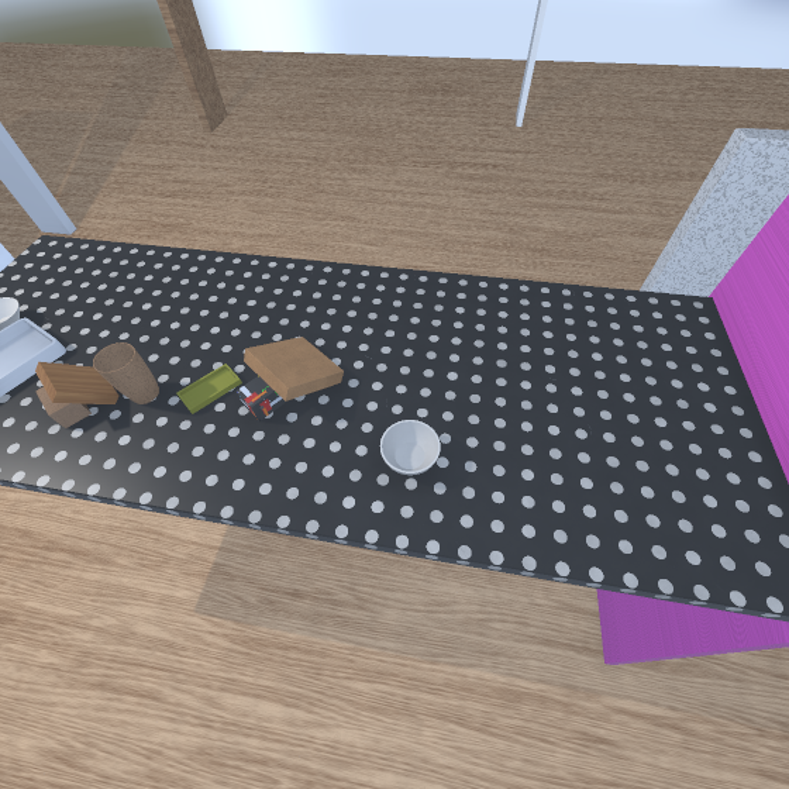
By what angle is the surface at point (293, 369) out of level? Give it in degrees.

26

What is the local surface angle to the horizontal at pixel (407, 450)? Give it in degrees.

2

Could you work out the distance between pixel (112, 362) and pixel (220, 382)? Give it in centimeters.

16.7

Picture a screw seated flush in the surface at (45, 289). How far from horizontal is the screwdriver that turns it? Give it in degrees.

90

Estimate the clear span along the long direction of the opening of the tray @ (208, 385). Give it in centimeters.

8.9

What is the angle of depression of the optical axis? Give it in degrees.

54

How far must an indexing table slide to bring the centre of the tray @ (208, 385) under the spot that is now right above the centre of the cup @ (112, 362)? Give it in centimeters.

11.3

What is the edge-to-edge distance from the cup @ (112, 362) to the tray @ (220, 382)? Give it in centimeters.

3.7

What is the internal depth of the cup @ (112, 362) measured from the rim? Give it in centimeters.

9.3

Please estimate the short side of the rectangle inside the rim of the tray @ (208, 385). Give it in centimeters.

4.2

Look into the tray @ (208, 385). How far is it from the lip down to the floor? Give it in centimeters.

0.8

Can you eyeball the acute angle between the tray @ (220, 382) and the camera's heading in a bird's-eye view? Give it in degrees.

49

